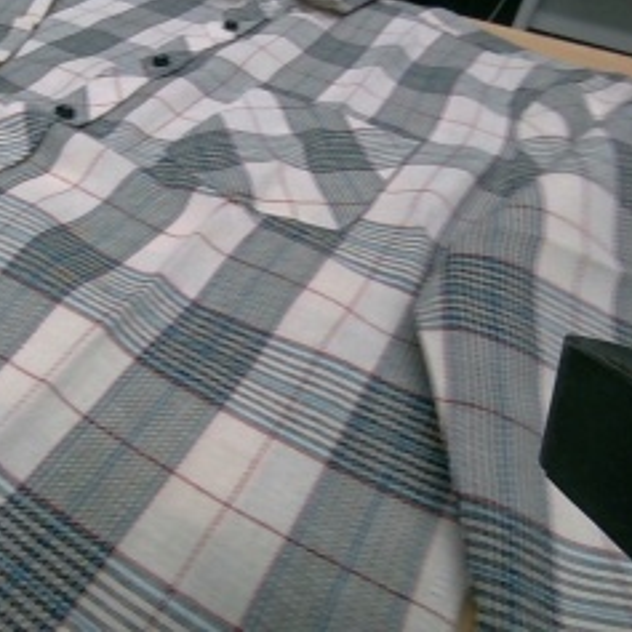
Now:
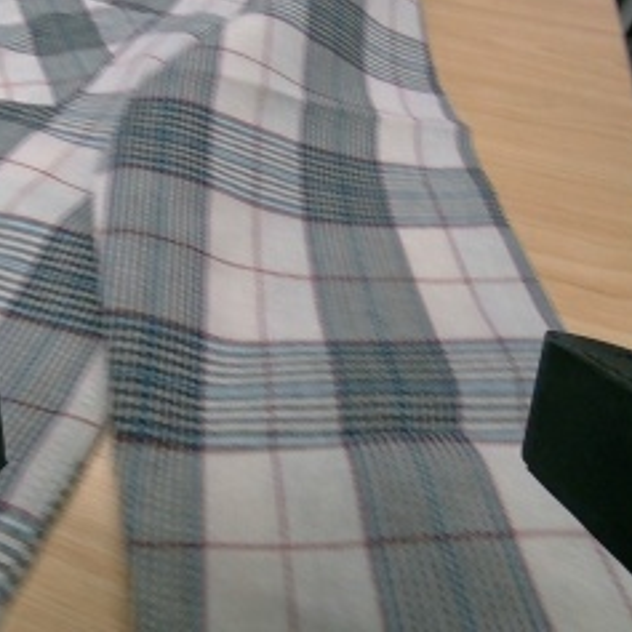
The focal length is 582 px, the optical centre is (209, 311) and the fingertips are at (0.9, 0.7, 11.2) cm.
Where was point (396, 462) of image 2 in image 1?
out of view
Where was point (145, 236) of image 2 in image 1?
[490, 413]
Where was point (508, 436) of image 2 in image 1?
out of view
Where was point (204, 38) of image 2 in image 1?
[501, 186]
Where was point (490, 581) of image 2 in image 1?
out of view
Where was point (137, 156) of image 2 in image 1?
[470, 318]
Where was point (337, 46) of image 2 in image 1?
out of view
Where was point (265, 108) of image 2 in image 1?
[583, 277]
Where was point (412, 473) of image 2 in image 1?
out of view
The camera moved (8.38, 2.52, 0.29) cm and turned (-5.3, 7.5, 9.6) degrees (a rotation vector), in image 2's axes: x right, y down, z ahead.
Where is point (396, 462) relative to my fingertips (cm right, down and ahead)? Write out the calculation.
Match in image 1: out of view, so can't triangulate
Depth by eye: about 15.4 cm
Right of the camera = (x - centre x) * depth / focal length = (396 - 209) * 15.4 / 582 = 4.9 cm
Down from the camera = (y - centre y) * depth / focal length = (462 - 311) * 15.4 / 582 = 4.0 cm
Offset = (right, down, depth) - fingertips = (4.9, 4.0, 15.4) - (0.9, 0.7, 11.2) = (4.0, 3.3, 4.2) cm
Would closing now pinch that exact spot? no
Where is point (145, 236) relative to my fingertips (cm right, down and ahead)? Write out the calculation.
Match in image 1: (490, 413)
Lens distortion: small
Without the rotation = (490, 413) rotated by (5.3, -7.5, -9.6) degrees = (407, 315)
Parallax in x = 407 - 145 = 262 px
Pixels from centre = 407 - 209 = 198 px
Depth = (focal length * move right - pixels from centre * move ahead) / parallax = (582 * 8.38 - 198 * 0.29) / 262 = (4877.16 - 57.42) / 262 = 4819.74 / 262 = 18.4 cm
Right of the camera = (x - centre x) * depth / focal length = (145 - 209) * 18.4 / 582 = -2.0 cm
Down from the camera = (y - centre y) * depth / focal length = (236 - 311) * 18.4 / 582 = -2.4 cm
Offset = (right, down, depth) - fingertips = (-2.0, -2.4, 18.4) - (0.9, 0.7, 11.2) = (-2.9, -3.1, 7.2) cm
Would closing now pinch that exact spot? no
